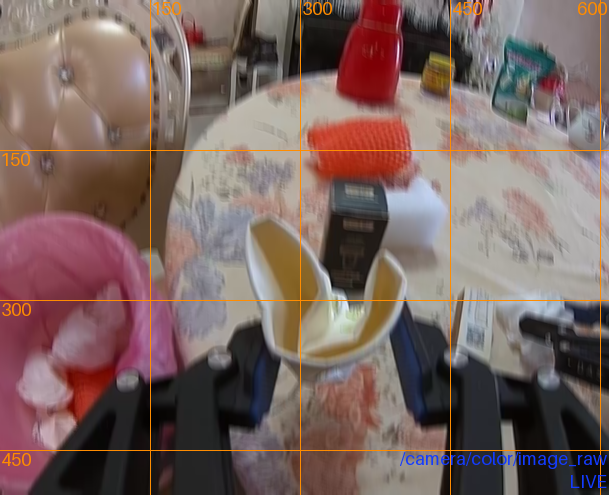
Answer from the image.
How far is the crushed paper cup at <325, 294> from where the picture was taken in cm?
11 cm
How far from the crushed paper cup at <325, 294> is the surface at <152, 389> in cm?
7 cm
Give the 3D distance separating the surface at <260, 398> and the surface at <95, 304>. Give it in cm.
28 cm
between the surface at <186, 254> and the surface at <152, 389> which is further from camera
The surface at <186, 254>
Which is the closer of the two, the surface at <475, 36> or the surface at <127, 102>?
The surface at <127, 102>
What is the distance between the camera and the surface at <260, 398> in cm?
8 cm
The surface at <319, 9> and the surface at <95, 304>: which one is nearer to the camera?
The surface at <95, 304>
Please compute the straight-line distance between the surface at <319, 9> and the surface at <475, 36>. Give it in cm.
141 cm
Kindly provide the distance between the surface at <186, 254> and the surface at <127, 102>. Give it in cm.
31 cm
